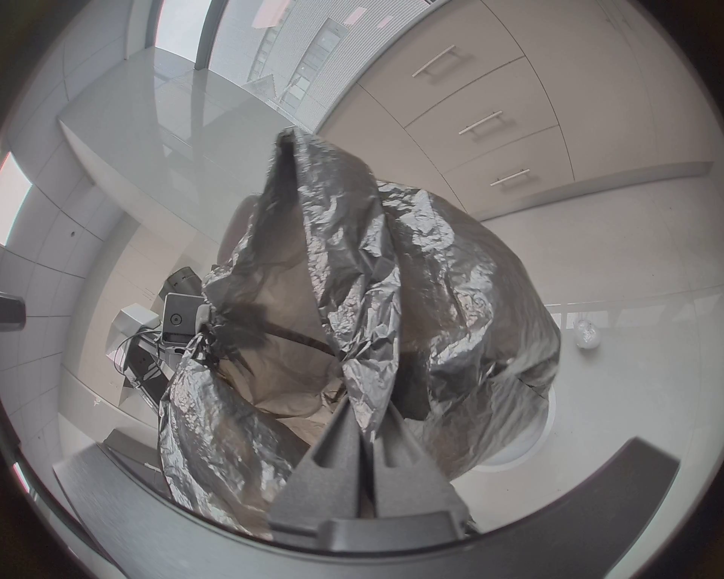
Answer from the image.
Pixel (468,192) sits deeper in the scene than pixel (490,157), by 16.2 centimetres.
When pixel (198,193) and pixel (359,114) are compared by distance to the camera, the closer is pixel (359,114).
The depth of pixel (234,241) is 55.4 centimetres.
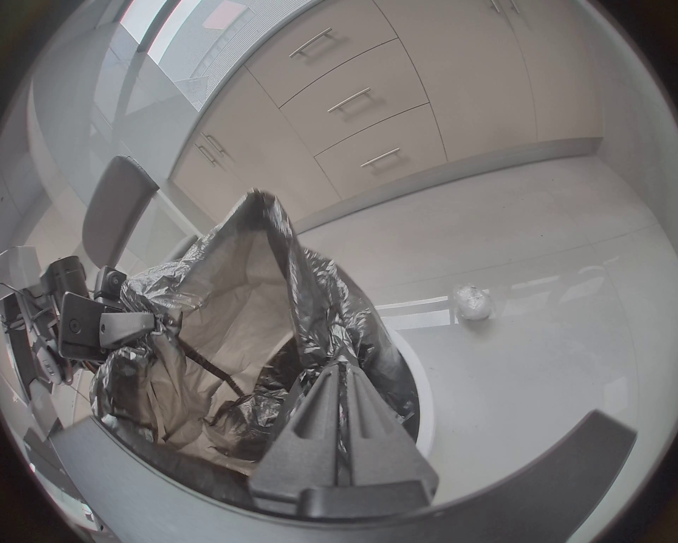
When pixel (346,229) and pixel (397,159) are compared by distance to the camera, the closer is pixel (397,159).
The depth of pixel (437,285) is 43.5 centimetres.
